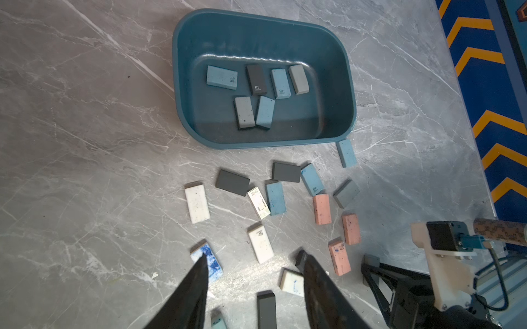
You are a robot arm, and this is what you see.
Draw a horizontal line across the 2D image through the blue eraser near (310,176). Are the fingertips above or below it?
below
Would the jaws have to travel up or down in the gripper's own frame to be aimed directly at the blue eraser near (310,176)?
down
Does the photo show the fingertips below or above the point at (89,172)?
below
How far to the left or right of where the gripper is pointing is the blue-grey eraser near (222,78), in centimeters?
5.2 centimeters to the left
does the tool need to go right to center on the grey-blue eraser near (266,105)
yes
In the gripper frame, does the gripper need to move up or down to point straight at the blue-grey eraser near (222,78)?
up
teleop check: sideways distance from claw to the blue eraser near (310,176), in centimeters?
8.5 centimeters to the right
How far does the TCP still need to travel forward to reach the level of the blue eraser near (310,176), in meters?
0.193 meters
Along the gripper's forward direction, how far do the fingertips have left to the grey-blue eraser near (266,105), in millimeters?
231 millimeters
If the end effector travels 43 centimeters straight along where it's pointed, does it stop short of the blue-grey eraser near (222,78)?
no
